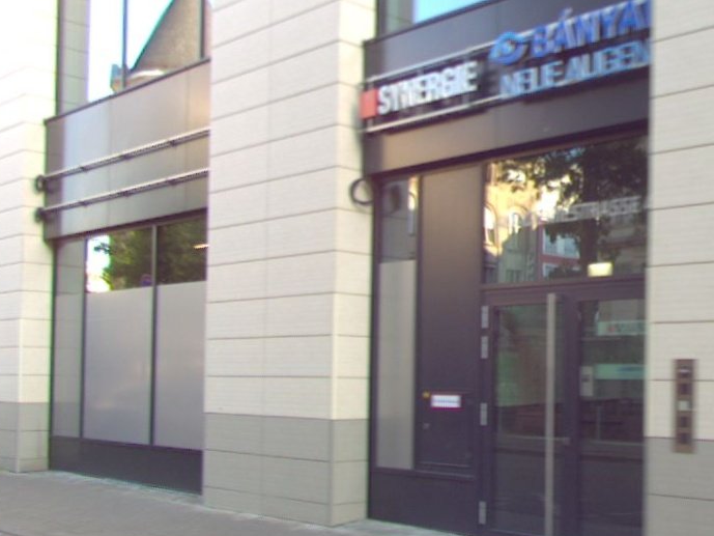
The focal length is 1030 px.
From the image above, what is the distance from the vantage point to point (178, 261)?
125 feet

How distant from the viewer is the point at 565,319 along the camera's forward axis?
9018 mm

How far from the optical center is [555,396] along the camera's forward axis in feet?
28.9

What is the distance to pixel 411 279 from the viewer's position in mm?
10719

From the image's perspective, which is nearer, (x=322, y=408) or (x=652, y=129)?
(x=652, y=129)

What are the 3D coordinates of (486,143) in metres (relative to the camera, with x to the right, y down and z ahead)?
(1.21, -1.12, 9.65)

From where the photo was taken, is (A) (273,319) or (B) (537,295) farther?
(A) (273,319)

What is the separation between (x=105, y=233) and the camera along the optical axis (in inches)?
636

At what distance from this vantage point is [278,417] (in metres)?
11.5

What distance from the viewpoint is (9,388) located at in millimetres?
17567

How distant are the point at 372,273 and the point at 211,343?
2.54 metres

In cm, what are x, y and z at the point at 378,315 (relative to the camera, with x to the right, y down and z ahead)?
(24, 48, 1099)

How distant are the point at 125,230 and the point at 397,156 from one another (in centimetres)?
619

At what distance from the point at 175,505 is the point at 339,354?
11.6 feet

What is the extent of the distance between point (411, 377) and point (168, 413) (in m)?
4.82

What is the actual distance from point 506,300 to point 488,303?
231 millimetres

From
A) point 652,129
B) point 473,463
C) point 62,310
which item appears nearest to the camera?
point 652,129

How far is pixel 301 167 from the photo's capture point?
453 inches

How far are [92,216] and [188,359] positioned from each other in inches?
125

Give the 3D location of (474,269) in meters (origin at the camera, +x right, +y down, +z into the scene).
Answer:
(1.12, 0.00, 9.98)

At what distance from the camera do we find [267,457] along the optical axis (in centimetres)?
1164

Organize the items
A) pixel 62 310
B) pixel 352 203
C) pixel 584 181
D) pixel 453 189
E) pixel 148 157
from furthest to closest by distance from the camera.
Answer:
pixel 584 181, pixel 62 310, pixel 148 157, pixel 352 203, pixel 453 189

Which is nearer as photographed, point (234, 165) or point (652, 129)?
point (652, 129)
